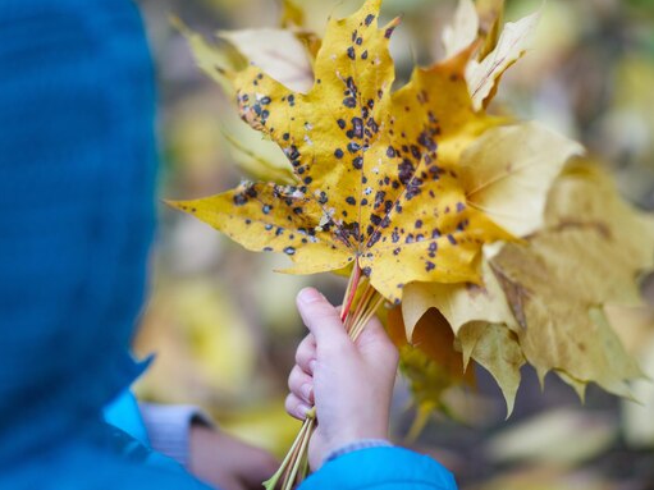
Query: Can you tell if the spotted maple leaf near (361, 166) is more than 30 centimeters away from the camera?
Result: Yep
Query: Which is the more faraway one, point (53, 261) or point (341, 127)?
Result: Point (341, 127)
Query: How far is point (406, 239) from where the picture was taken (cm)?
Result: 67.5 centimeters
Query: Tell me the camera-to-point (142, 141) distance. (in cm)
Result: 62.1 centimeters
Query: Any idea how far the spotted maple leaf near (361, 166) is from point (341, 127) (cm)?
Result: 2.2 centimeters
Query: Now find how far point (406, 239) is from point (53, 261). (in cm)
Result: 17.6 centimeters
